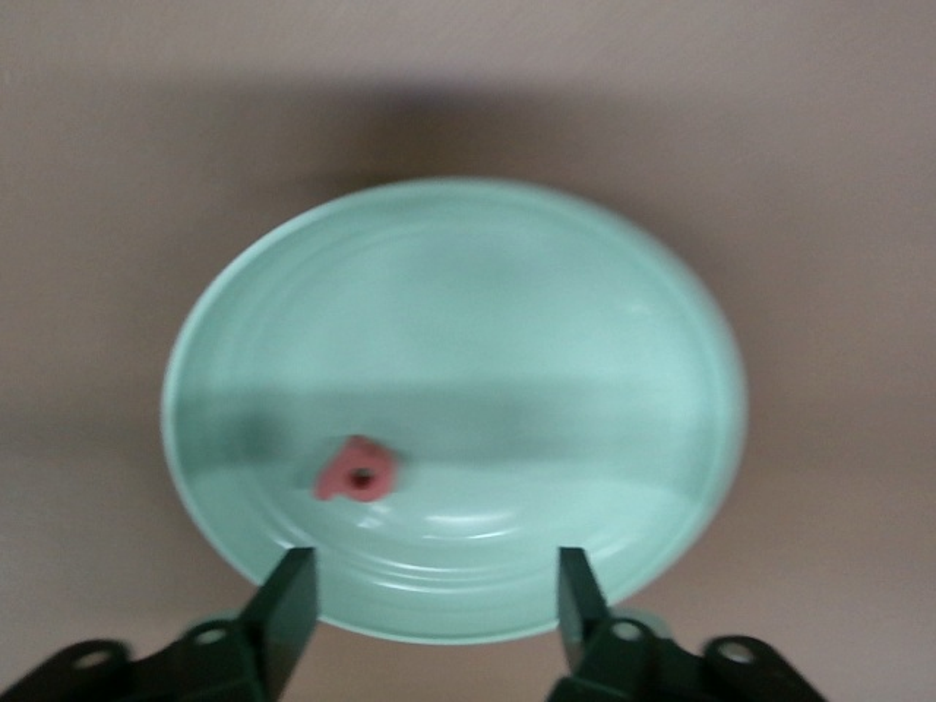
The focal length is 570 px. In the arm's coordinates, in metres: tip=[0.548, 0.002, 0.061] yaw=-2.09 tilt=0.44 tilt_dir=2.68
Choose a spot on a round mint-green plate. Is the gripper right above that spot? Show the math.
Round mint-green plate: at (499, 329)
Going straight down, the gripper lands at: (440, 435)
Error right in the image ≈ 0.023 m
Error up in the image ≈ 0.045 m
Image right, in the arm's axes = (cos(yaw), sin(yaw)) = (cos(-2.09), sin(-2.09)) = (-0.496, -0.868)
Image up, in the arm's axes = (-sin(yaw), cos(yaw)) = (0.868, -0.496)
Move = error right × image right + error up × image up = 0.023 × (-0.496, -0.868) + 0.045 × (0.868, -0.496) = (0.028, -0.042) m
Target = tip + move = (0.548, 0.002) + (0.028, -0.042) = (0.576, -0.040) m
Distance to move = √(0.028² + (-0.042)²) = 0.050 m
Lined up (within 0.02 m)? 0.050 ≥ 0.02, so no
